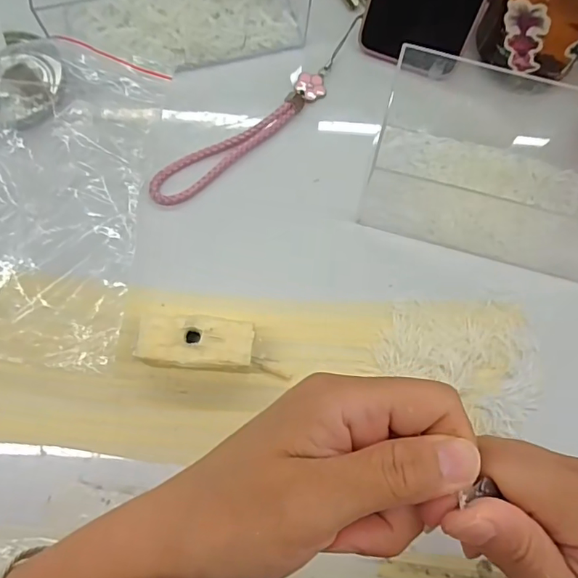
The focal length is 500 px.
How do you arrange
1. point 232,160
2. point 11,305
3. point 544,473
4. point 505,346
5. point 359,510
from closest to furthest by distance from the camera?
point 359,510 → point 544,473 → point 11,305 → point 505,346 → point 232,160

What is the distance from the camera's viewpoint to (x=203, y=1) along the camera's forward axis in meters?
0.373

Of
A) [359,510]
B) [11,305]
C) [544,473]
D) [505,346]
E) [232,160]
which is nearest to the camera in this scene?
[359,510]

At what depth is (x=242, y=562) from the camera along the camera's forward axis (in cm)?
16.2

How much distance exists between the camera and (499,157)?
13.66 inches

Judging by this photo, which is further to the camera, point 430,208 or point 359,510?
point 430,208

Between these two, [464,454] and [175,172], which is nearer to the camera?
[464,454]

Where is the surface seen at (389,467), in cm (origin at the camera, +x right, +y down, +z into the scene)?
(3.3, 5.9, 16.4)

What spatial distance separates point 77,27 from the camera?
0.378 m

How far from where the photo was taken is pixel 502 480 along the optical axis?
0.186m

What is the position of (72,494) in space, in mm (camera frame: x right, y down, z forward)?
(-123, 117, 282)

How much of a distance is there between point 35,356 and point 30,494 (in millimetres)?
78

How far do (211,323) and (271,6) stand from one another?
0.850 feet

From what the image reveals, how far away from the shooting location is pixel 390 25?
0.435m

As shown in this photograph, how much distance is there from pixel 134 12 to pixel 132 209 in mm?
158

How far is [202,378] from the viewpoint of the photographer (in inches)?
11.87

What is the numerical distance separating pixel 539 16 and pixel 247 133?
0.201 meters

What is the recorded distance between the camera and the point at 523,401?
30.5cm

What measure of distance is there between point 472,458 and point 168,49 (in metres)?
0.337

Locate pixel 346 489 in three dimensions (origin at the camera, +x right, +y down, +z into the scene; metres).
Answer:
(0.019, 0.065, 0.161)

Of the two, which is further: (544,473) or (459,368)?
(459,368)

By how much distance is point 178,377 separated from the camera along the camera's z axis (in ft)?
0.986

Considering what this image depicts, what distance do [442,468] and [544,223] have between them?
231mm
